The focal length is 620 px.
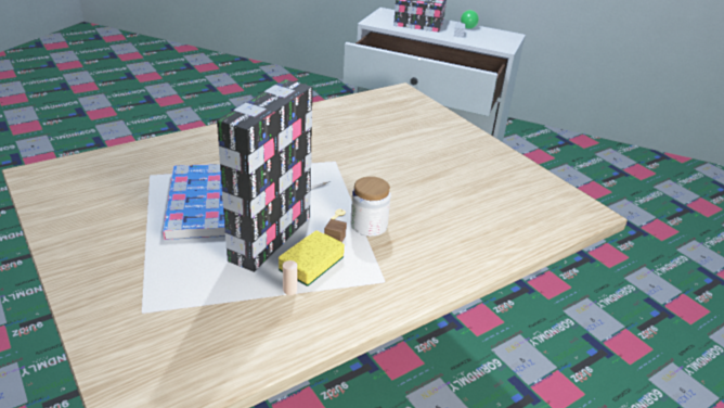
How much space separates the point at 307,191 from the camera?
119.7 cm

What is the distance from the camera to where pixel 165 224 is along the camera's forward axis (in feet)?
3.824

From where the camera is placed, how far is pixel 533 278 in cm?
241.3

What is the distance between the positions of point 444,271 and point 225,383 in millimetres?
441

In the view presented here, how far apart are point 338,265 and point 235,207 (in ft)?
0.721

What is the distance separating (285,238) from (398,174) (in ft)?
1.157

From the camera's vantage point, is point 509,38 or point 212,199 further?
point 509,38

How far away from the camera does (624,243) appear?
2638 mm

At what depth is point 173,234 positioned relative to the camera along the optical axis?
3.811 ft

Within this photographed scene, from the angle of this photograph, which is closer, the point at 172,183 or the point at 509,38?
the point at 172,183

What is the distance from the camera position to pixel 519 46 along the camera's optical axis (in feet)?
7.110

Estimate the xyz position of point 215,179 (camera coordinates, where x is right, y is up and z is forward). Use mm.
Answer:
(-309, 51, 1301)

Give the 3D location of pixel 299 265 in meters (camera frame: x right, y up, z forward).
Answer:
(-0.108, -0.106, 1.076)

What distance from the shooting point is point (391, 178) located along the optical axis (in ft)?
4.561

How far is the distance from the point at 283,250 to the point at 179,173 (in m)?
0.324

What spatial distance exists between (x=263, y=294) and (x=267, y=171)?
0.209 meters

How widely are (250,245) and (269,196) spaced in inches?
3.54

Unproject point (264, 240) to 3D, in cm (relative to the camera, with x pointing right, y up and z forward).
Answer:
(-17.2, -6.4, 110.0)

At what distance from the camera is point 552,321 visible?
87.43 inches

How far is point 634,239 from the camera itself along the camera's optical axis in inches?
105.05
